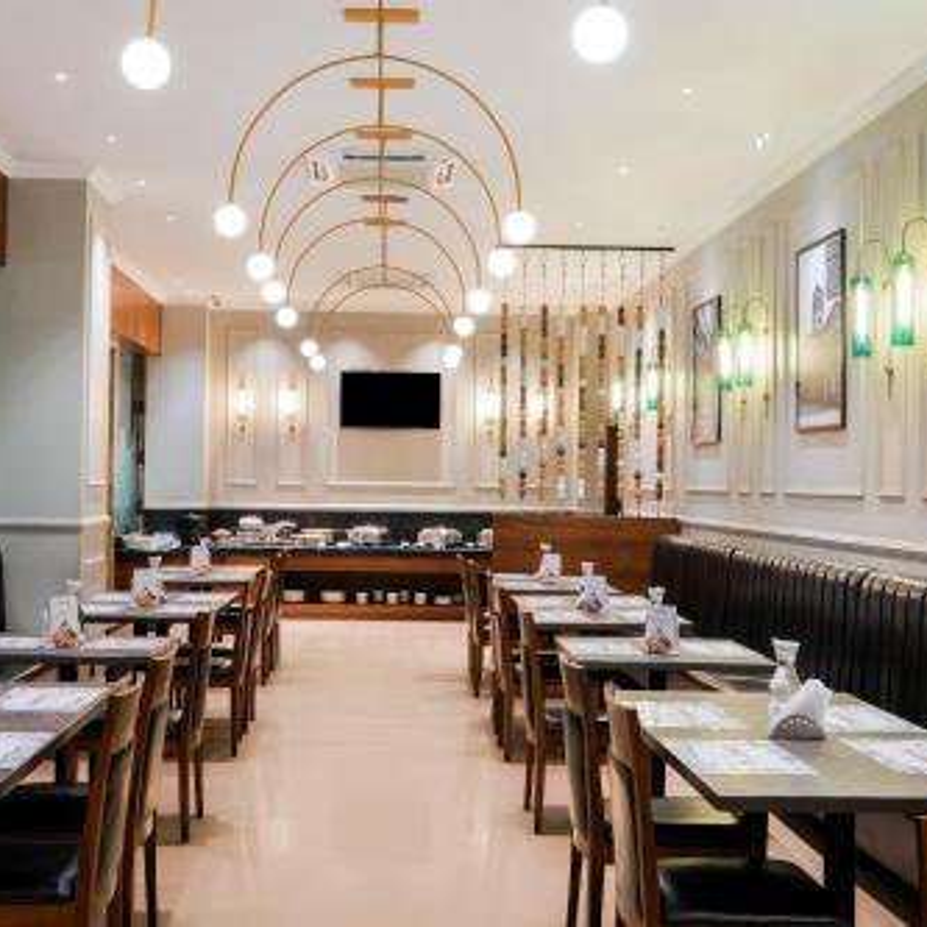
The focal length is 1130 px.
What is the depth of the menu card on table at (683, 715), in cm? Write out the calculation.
Opposite edges: (638, 715), (738, 718)
Physical size ≈ 31.6 cm
Size in the image = √((738 - 638)² + (718 - 715)²) = 100 px
Depth = focal length × physical size / size in the image = 1130 × 31.6 / 100 = 357.1 cm
